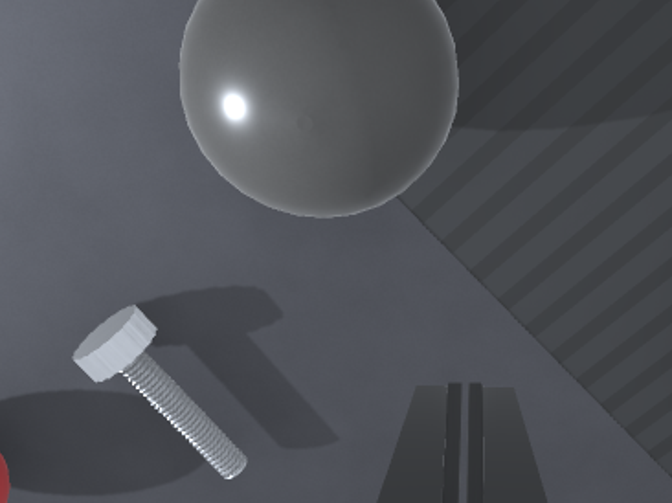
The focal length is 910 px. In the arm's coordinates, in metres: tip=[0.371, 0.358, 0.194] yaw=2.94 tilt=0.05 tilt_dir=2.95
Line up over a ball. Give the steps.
Ball: pixel (318, 76)
Spot straight below the gripper: (448, 131)
Error right in the image ≈ -0.028 m
Error up in the image ≈ 0.034 m
Image right, in the arm's axes = (cos(yaw), sin(yaw)) = (cos(2.94), sin(2.94)) = (-0.980, 0.200)
Image up, in the arm's axes = (-sin(yaw), cos(yaw)) = (-0.200, -0.980)
Move = error right * image right + error up * image up = -0.028 * (-0.980, 0.200) + 0.034 * (-0.200, -0.980) = (0.021, -0.039) m
Goal = tip + move = (0.371, 0.358) + (0.021, -0.039) = (0.392, 0.319) m
Distance to move = sqrt(0.021^2 + (-0.039)^2) = 0.044 m
Lined up before moving (within 0.02 m)? 0.044 >= 0.02, so no
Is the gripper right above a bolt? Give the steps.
Bolt: pixel (129, 357)
Spot straight below the gripper: (448, 131)
Error right in the image ≈ -0.094 m
Error up in the image ≈ -0.062 m
Image right, in the arm's axes = (cos(yaw), sin(yaw)) = (cos(2.94), sin(2.94)) = (-0.980, 0.200)
Image up, in the arm's axes = (-sin(yaw), cos(yaw)) = (-0.200, -0.980)
Move = error right * image right + error up * image up = -0.094 * (-0.980, 0.200) + (-0.062) * (-0.200, -0.980) = (0.105, 0.042) m
Goal = tip + move = (0.371, 0.358) + (0.105, 0.042) = (0.476, 0.400) m
Distance to move = sqrt(0.105^2 + 0.042^2) = 0.113 m
Lined up (within 0.02 m)? 0.113 >= 0.02, so no
